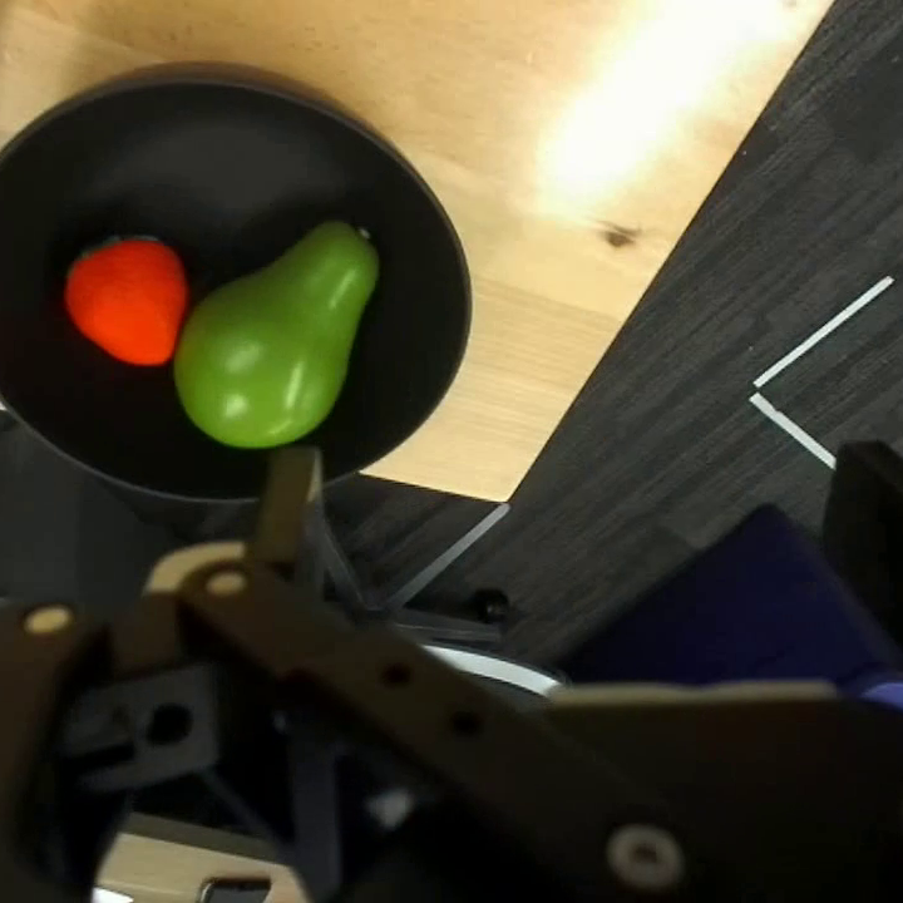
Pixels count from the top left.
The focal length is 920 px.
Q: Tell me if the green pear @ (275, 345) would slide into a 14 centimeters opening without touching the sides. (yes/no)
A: yes
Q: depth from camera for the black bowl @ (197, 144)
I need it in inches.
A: The camera is 13.8 inches from the black bowl @ (197, 144).
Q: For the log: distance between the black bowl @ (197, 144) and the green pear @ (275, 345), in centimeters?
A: Estimated: 8.1 centimeters.
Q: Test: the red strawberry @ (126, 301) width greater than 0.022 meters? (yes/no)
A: yes
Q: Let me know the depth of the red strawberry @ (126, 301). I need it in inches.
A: 14.2 inches or so.
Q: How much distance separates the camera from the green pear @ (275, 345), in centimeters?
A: Depth: 35.9 centimeters.
